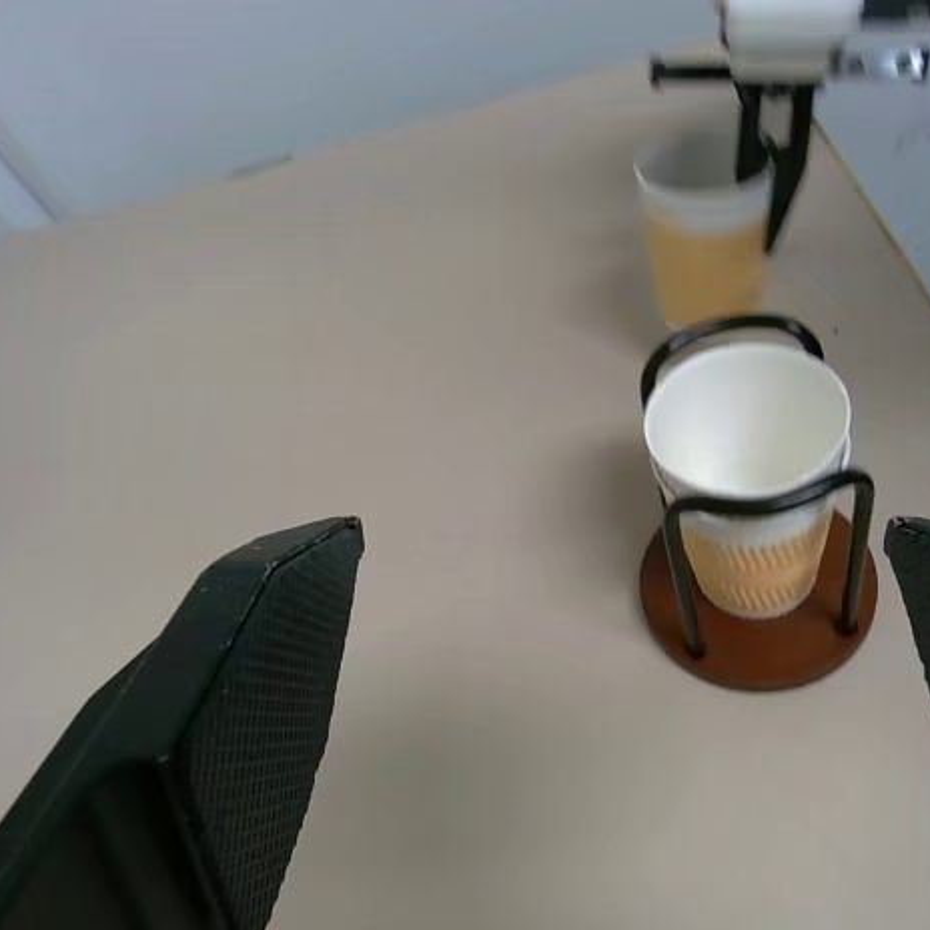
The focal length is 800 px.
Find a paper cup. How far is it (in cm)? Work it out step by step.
Position in the image: (704, 219)
Endpoints: (648, 236), (767, 217)
Apparent span = √((767 - 648)² + (236 - 217)²) = 121 px
Real span ≈ 5.9 cm
Depth = focal length × real span / apparent span = 800 × 5.9 / 121 = 39.0 cm
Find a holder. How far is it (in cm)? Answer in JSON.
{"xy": [802, 646], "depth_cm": 32.5}
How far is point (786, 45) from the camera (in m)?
0.313
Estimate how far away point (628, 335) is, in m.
0.468
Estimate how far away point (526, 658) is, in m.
0.357
